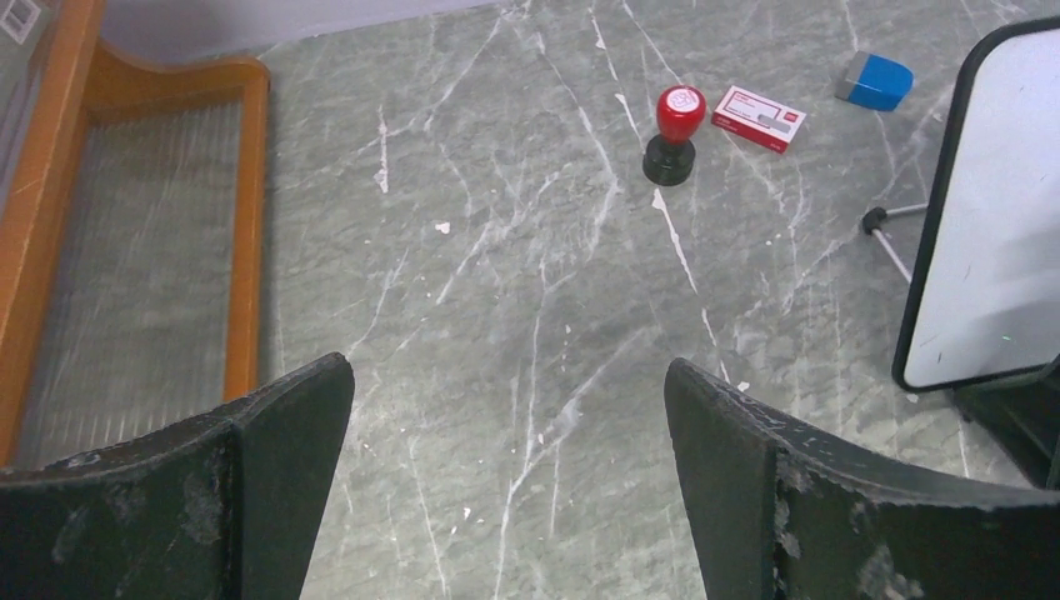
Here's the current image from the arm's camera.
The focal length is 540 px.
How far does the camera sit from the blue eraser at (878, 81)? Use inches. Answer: That's 18.0 in.
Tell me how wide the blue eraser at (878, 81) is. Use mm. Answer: Something like 55 mm.
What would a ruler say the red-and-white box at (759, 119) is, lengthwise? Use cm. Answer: close to 6.8 cm
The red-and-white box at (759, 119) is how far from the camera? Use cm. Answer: 45.6 cm or so.
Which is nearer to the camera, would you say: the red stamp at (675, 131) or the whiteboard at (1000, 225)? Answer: Going with the whiteboard.
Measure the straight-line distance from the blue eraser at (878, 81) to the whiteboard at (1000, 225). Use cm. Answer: Around 22.6 cm.
